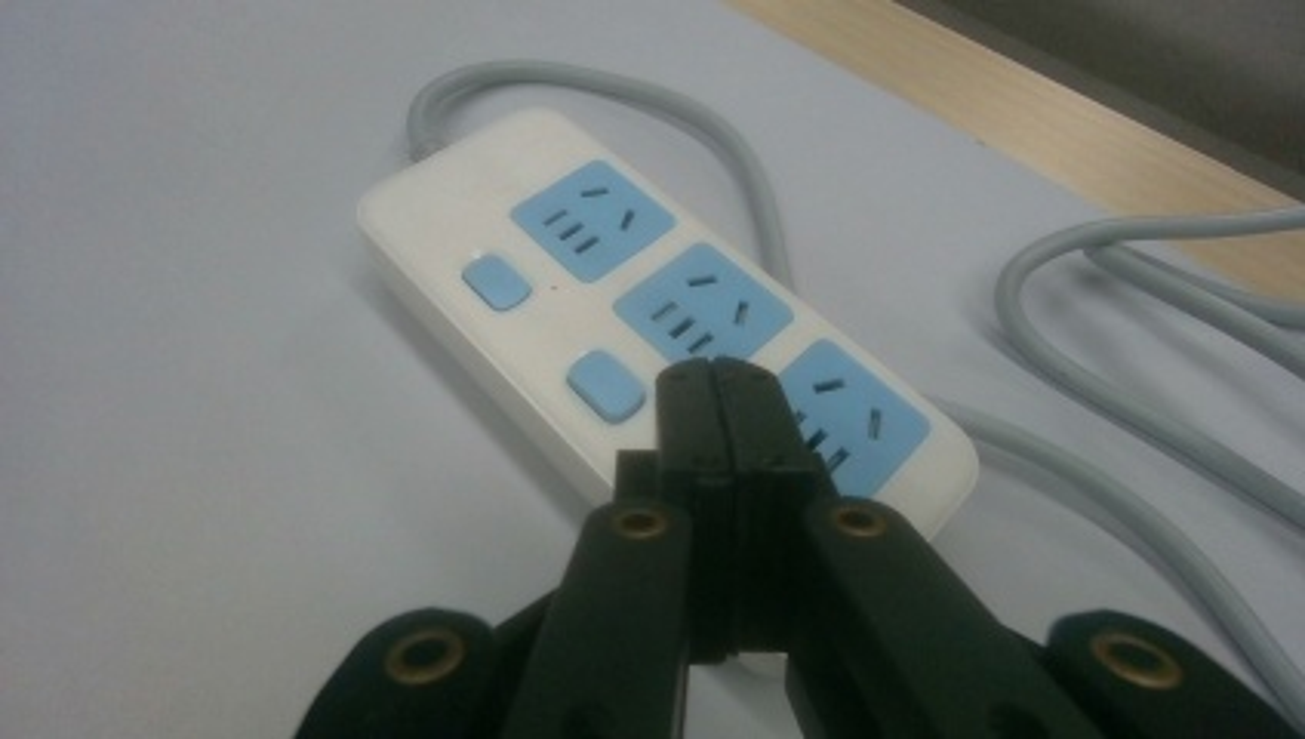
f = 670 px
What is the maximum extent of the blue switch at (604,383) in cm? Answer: 1.9 cm
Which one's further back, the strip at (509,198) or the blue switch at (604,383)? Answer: the strip
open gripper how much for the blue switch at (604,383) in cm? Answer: 1.3 cm
